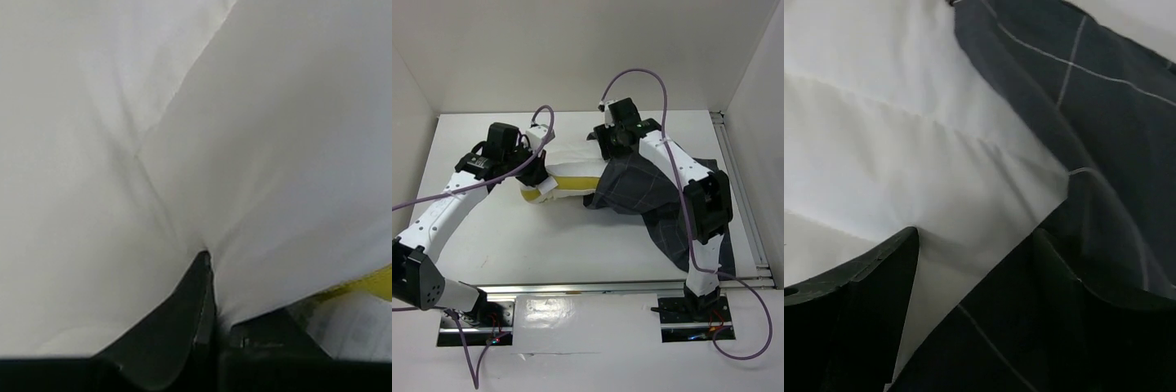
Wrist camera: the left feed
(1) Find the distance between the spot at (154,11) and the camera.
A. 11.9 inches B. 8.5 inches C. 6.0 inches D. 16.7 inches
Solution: A
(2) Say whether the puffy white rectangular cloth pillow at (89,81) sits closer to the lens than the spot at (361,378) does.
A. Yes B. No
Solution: B
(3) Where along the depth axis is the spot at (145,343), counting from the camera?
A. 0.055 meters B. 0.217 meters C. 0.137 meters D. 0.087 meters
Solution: D
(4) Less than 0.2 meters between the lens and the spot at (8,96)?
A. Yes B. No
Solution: B
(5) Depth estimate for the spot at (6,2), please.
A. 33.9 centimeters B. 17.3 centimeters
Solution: A
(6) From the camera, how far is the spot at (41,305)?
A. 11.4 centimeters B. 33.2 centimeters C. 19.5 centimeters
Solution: B
